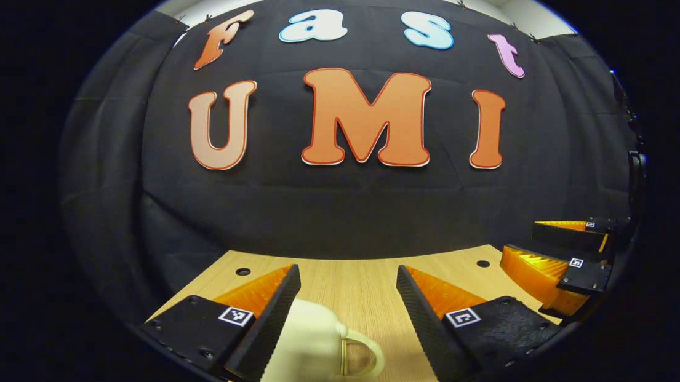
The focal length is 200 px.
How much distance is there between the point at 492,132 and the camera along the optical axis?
482mm

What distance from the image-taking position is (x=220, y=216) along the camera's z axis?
0.613 meters

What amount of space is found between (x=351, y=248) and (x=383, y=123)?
0.462 m

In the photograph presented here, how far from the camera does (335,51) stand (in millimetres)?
428

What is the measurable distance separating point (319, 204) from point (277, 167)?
0.180m

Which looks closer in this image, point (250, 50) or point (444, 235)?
point (250, 50)

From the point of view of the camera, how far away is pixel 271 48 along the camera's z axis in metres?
0.424

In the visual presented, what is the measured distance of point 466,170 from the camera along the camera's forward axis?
1.756 ft

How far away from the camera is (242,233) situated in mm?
635

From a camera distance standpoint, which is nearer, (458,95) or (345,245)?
(458,95)

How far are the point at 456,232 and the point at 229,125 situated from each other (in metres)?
0.867

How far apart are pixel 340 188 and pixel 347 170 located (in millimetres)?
63

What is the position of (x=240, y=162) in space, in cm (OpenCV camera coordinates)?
(-30.3, -9.5, 54.2)

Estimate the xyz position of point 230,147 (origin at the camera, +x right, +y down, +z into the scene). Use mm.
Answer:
(-339, -148, 526)

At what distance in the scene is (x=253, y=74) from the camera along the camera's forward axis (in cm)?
45.3

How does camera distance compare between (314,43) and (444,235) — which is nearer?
(314,43)

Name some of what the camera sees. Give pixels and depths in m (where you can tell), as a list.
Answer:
- wooden table (357, 284): 0.543 m
- cream suitcase (304, 352)
- looped handle (363, 358)

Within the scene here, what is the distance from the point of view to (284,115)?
503mm
